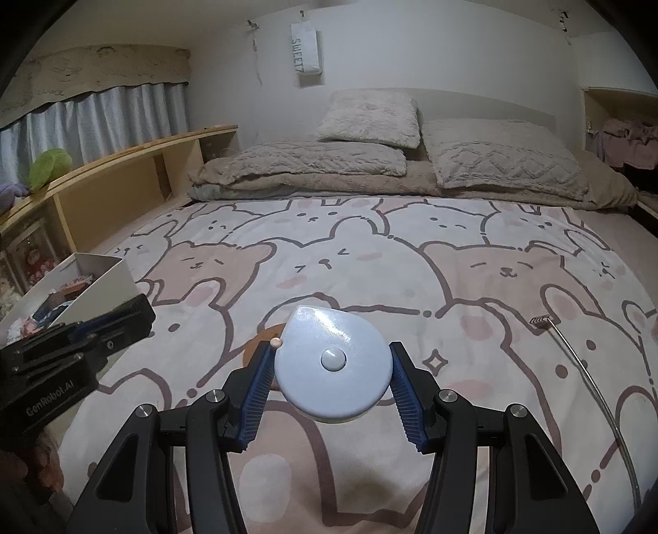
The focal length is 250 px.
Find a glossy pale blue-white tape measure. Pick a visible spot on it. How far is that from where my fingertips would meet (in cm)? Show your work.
Where the fingertips would meet: at (333, 352), depth ~ 12.9 cm
Glossy pale blue-white tape measure: at (333, 362), depth ~ 10.1 cm
Forward = object depth - fingertip depth = 10.1 - 12.9 = -2.8 cm
Right of the fingertips ~ 0.0 cm
Down from the fingertips ~ -0.4 cm
Total distance = sqrt(forward**2 + right**2 + down**2) = sqrt((-2.8)**2 + 0.0**2 + (-0.4)**2) = 2.8 cm
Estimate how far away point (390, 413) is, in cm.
19.8
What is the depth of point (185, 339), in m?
0.303
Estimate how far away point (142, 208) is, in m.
0.879
